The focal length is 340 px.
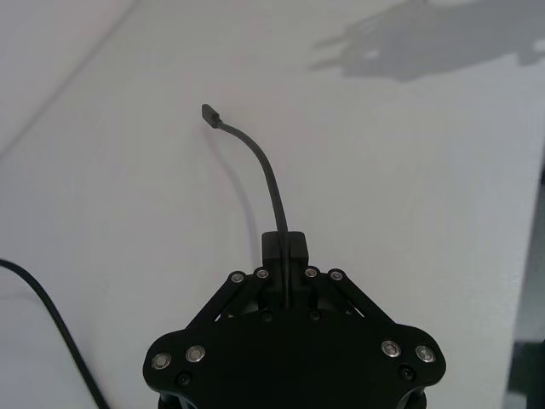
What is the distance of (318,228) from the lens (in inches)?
9.82

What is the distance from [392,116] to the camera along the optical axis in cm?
27.4

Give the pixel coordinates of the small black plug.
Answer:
(209, 112)

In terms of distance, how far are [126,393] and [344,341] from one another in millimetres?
186

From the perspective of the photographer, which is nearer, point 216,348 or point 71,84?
point 216,348

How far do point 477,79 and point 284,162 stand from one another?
16.4cm

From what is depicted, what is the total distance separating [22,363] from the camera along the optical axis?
0.815 ft

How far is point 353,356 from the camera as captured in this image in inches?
3.98

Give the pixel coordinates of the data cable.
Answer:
(278, 205)

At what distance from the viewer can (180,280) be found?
267 millimetres

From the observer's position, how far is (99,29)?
0.525 meters

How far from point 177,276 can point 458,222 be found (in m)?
0.208

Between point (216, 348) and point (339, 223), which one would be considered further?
point (339, 223)

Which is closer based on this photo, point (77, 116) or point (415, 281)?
point (415, 281)

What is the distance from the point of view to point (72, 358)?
0.797 ft

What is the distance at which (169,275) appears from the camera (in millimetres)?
271

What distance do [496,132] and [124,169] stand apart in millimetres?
340

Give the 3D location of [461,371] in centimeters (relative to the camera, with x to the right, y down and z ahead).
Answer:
(10.1, 8.8, 17.7)

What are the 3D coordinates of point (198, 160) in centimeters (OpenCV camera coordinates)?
(-7.4, -4.6, 33.9)
